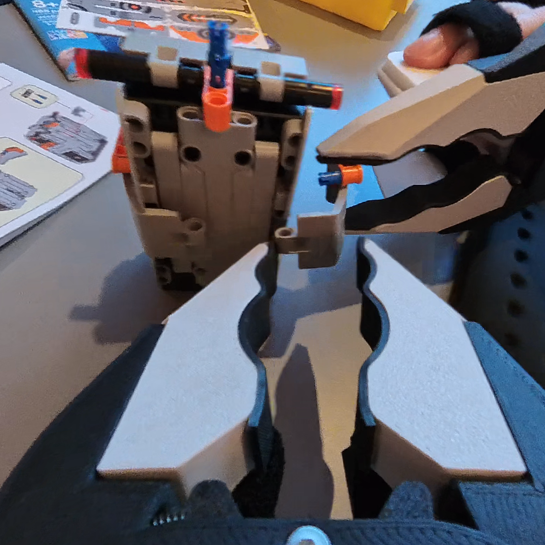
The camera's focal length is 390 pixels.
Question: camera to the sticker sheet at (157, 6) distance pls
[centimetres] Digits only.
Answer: 38.5

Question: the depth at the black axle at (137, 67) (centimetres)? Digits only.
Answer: 11.9

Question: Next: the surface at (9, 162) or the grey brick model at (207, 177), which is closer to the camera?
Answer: grey brick model at (207, 177)

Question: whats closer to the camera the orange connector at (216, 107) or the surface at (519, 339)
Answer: orange connector at (216, 107)

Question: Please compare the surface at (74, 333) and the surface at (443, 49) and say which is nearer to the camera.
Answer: surface at (443, 49)

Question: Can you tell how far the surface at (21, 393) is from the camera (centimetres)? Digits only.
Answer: 17.2

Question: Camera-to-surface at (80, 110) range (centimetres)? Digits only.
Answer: 28.1

